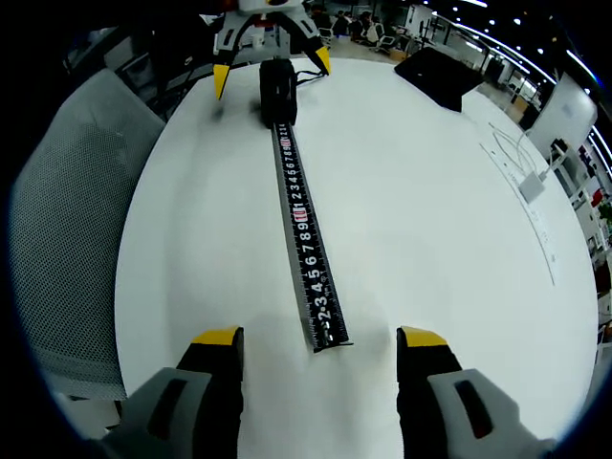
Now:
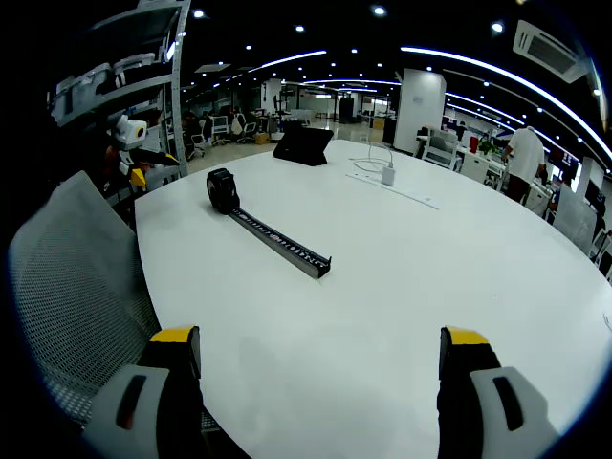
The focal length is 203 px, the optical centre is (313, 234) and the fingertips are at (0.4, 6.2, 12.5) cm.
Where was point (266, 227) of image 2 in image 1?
[300, 164]
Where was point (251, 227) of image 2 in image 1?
[281, 157]
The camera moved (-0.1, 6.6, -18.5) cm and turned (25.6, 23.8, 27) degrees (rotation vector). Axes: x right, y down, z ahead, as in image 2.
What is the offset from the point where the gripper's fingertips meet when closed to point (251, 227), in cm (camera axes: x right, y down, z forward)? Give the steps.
Same point in image 1: (281, 157)
Lens distortion: small
With the camera's turn undone = (281, 157) rotated by (-25.6, -23.8, -27) degrees = (173, 292)
Shift in x = 173 - 251 = -78 px
Pixels from centre = 173 - 313 = -140 px
Depth = (focal length * move right - pixels from centre * move ahead) / shift = (203 * (-0.1) - (-140) * (-18.5)) / (-78) = (-20.3 - 2590) / (-78) = -2610.3 / (-78) = 33.5 cm
Right of the camera ≈ -10.5 cm
Down from the camera ≈ -1.3 cm
Offset = (right, down, depth) - fingertips = (-10.5, -1.3, 33.5) - (0.4, 6.2, 12.5) = (-10.9, -7.5, 21.0) cm
Between the fingers? no
